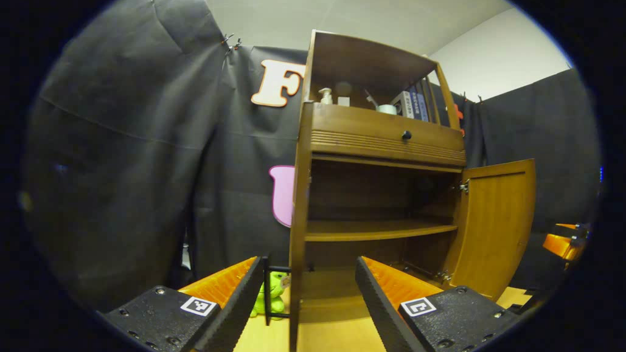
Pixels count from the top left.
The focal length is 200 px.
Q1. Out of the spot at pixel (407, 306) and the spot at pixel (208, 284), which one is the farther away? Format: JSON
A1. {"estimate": "spot at pixel (208, 284)"}

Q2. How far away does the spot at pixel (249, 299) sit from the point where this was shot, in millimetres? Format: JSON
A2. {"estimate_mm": 104}

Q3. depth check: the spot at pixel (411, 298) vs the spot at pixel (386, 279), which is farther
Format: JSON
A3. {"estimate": "spot at pixel (386, 279)"}

